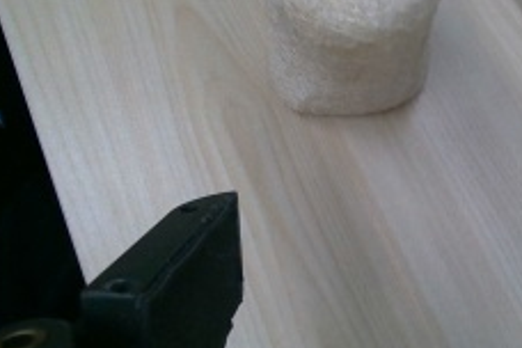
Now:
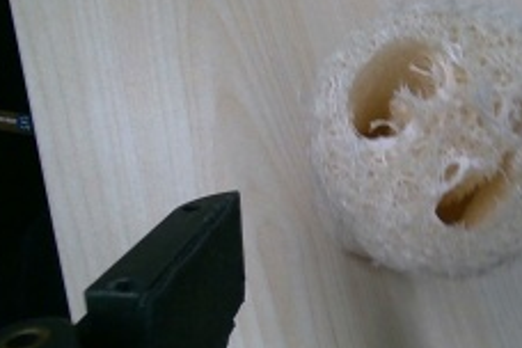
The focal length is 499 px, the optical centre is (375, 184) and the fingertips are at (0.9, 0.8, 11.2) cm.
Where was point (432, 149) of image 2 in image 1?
out of view
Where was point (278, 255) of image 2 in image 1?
[244, 128]
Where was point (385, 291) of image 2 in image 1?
[343, 142]
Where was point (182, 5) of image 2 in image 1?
out of view
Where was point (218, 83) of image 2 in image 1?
out of view
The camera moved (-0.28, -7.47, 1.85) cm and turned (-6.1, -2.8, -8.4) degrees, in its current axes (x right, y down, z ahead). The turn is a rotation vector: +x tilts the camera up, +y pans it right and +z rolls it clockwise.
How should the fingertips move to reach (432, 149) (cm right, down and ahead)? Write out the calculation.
In image 1: out of view, so can't triangulate
Depth by eye: about 10.9 cm
Right of the camera = (x - centre x) * depth / focal length = (432 - 375) * 10.9 / 499 = 1.2 cm
Down from the camera = (y - centre y) * depth / focal length = (149 - 184) * 10.9 / 499 = -0.8 cm
Offset = (right, down, depth) - fingertips = (1.2, -0.8, 10.9) - (0.9, 0.8, 11.2) = (0.3, -1.6, -0.3) cm
Between the fingers? maybe
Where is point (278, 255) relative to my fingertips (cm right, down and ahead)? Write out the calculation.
In image 1: (244, 128)
Lens distortion: small
Without the rotation = (244, 128) rotated by (6.1, 2.8, 8.4) degrees = (281, 57)
Shift in y = 57 - 255 = -198 px
Pixels from centre = 57 - 184 = -127 px
Depth = (focal length * move down - pixels from centre * move ahead) / shift = (499 * (-7.47) - (-127) * 1.85) / (-198) = (-3727.53 - (-234.95)) / (-198) = -3492.58 / (-198) = 17.6 cm
Right of the camera = (x - centre x) * depth / focal length = (278 - 375) * 17.6 / 499 = -3.4 cm
Down from the camera = (y - centre y) * depth / focal length = (255 - 184) * 17.6 / 499 = 2.5 cm
Offset = (right, down, depth) - fingertips = (-3.4, 2.5, 17.6) - (0.9, 0.8, 11.2) = (-4.3, 1.7, 6.4) cm
Between the fingers? no
